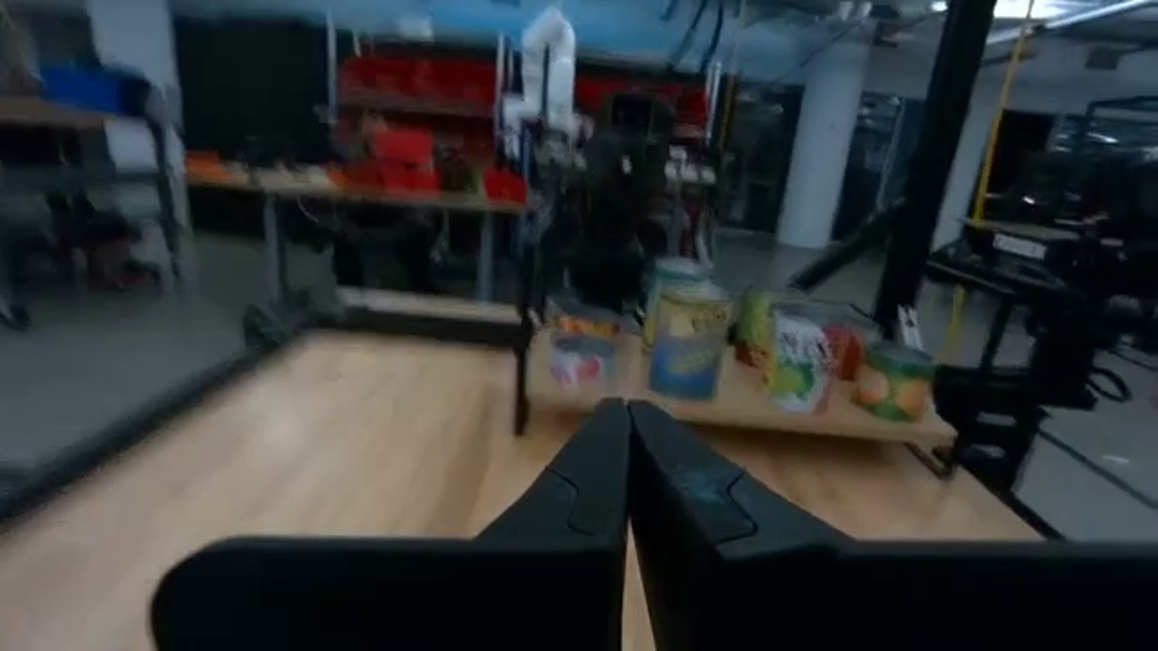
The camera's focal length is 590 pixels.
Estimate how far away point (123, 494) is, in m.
0.404
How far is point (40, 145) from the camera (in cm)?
314.6
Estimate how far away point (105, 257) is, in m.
3.509
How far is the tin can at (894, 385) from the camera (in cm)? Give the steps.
Actual span ~ 7.1 cm
Opposite edges: (886, 418), (904, 346)
Span in the image = sqrt((904 - 886)**2 + (418 - 346)**2) = 74 px
Distance from the camera = focal length * actual span / span in the image = 590 * 7.1 / 74 = 56.6 cm
